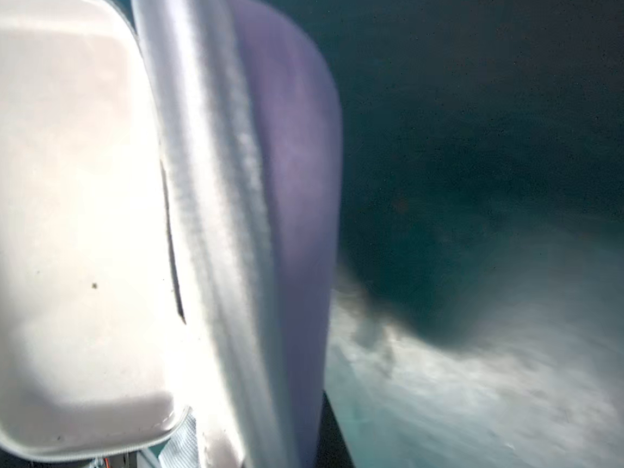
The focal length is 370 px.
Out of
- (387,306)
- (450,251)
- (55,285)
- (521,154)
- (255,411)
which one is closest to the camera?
(255,411)

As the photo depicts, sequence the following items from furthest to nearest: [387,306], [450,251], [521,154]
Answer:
[387,306] > [450,251] > [521,154]

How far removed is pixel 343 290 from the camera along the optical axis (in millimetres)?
207

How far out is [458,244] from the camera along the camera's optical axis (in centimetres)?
16.7

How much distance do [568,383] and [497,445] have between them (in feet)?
0.14

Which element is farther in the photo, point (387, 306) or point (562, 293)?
point (387, 306)

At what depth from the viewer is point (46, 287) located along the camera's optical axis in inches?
4.97

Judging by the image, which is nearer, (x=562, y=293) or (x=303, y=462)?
(x=303, y=462)

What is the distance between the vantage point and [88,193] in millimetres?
120

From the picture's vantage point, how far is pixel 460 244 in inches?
6.55

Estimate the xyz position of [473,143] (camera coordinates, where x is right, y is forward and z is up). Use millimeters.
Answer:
(67, 158, 36)

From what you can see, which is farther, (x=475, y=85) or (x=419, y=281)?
(x=419, y=281)

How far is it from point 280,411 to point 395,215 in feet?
0.44

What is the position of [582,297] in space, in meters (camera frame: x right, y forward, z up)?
(0.098, 0.143, -0.021)

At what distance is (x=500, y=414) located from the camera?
166 mm

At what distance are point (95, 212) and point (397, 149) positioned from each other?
0.13 meters

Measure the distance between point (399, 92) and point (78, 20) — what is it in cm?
13.2

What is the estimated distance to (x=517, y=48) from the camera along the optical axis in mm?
144

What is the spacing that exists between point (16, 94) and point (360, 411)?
206 mm

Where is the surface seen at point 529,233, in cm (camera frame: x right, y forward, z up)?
(8.4, 15.0, 0.1)

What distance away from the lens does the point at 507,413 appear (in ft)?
0.54

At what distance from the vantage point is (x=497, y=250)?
0.519ft
